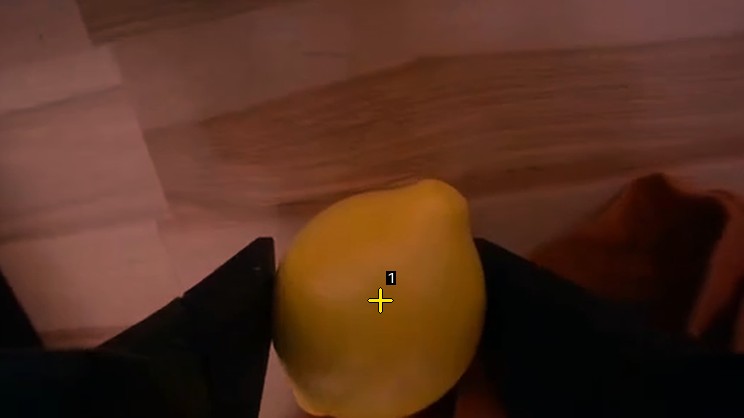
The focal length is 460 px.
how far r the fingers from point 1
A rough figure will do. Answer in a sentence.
From the end effector fingertips to point 1 it is 1 in.
